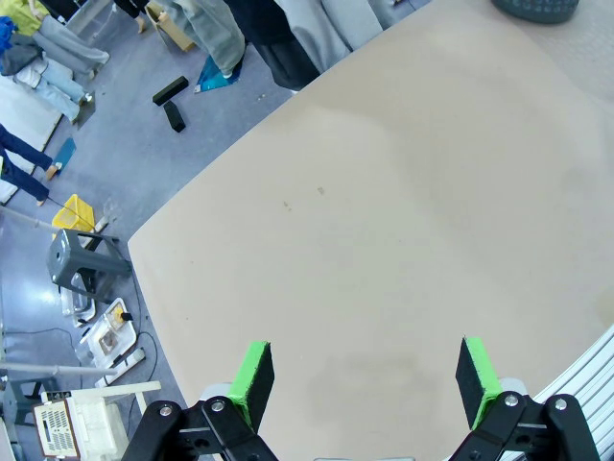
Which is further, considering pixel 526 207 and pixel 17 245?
pixel 17 245

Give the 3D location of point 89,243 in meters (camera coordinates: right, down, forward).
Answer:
(-1.303, 0.051, 1.812)

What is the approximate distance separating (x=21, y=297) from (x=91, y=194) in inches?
53.31

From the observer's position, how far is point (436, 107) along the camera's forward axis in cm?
46.6

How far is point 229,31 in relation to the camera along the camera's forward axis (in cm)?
174.4

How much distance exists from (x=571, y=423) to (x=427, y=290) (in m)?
0.351

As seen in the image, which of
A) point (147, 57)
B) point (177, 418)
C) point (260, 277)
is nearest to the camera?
point (177, 418)

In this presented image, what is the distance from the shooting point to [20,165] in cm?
256.3

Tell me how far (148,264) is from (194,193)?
0.159 m

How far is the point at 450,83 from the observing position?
0.468 m

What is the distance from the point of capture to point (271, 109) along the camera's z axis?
1728 mm

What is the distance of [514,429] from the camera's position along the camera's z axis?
7.7 cm

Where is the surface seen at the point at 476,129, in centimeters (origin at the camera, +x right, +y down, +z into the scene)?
(24.2, -15.0, 43.6)

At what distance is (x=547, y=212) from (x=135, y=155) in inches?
90.99

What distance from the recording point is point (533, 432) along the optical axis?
0.251 ft

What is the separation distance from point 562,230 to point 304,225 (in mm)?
359

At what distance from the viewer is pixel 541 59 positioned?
416 millimetres

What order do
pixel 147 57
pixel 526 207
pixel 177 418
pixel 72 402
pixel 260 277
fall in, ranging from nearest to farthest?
1. pixel 177 418
2. pixel 526 207
3. pixel 260 277
4. pixel 72 402
5. pixel 147 57

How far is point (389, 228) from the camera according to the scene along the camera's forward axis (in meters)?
0.451

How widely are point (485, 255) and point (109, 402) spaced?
1.602 meters

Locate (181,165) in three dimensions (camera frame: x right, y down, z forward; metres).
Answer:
(-0.711, -0.397, 1.877)

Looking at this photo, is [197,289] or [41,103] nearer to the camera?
[197,289]

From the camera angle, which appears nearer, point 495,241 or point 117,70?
point 495,241
